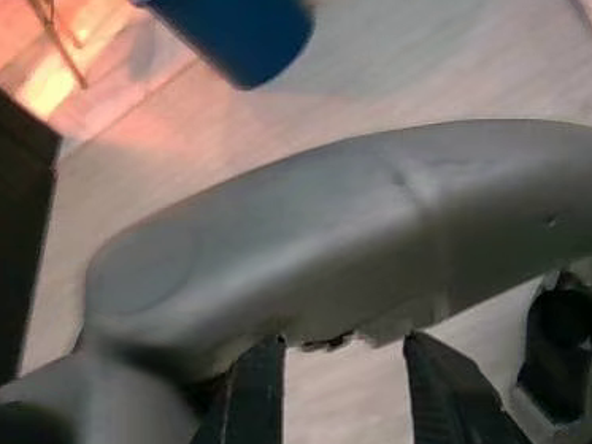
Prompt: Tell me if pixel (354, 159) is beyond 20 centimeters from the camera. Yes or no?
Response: yes

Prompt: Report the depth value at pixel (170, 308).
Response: Pixel (170, 308) sits about 27.5 centimeters away.

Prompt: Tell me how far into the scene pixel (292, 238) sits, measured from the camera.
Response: 28.7 centimeters, roughly.

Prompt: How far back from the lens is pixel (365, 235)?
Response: Roughly 28.9 centimeters from the viewpoint.

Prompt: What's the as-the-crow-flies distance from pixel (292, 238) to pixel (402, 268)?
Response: Roughly 5.6 centimeters.

